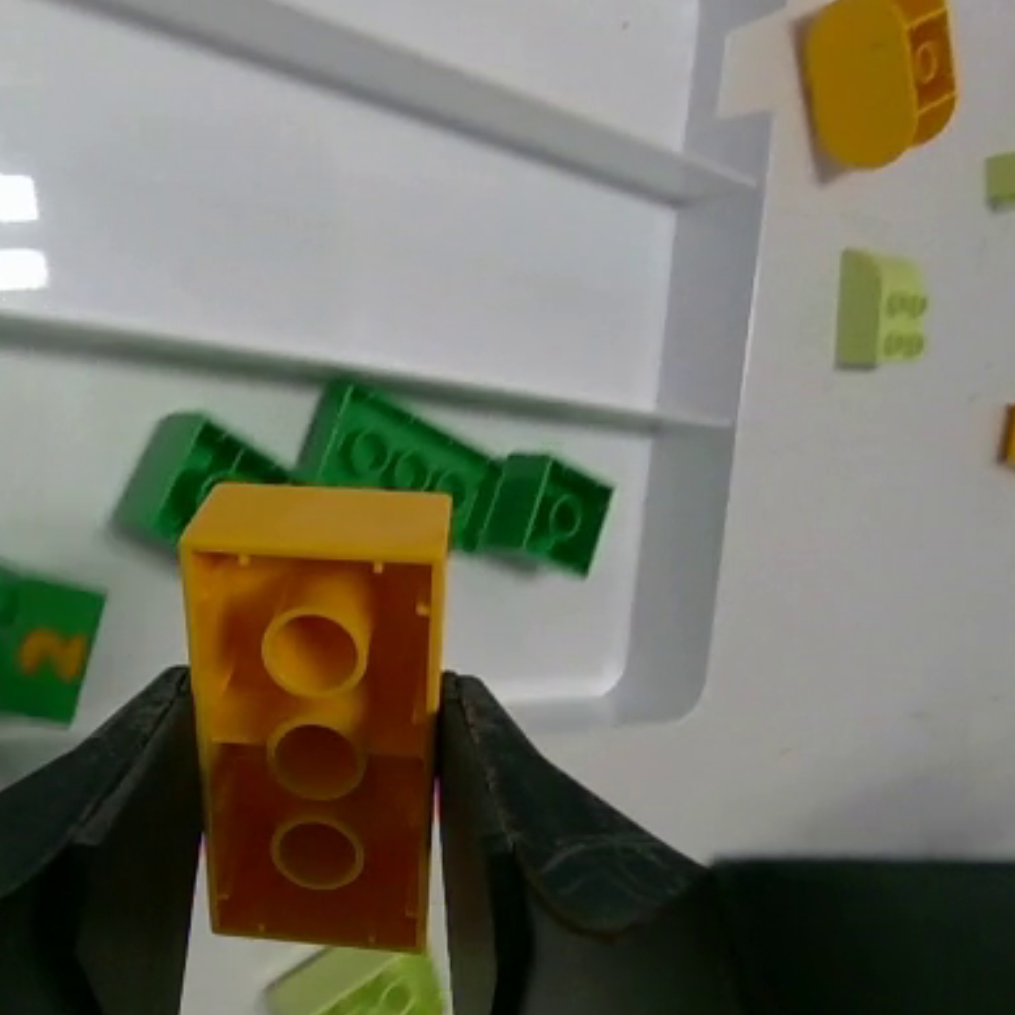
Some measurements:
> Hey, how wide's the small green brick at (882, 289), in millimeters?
The span of the small green brick at (882, 289) from edge to edge is 35 mm.
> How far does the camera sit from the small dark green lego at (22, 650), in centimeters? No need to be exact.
In this image, the depth of the small dark green lego at (22, 650) is roughly 22 cm.
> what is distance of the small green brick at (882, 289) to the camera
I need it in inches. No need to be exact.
The distance from the camera to the small green brick at (882, 289) is 16 in.
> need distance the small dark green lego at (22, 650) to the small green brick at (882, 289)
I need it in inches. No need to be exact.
Going straight from the small dark green lego at (22, 650) to the small green brick at (882, 289) covers 15 in.
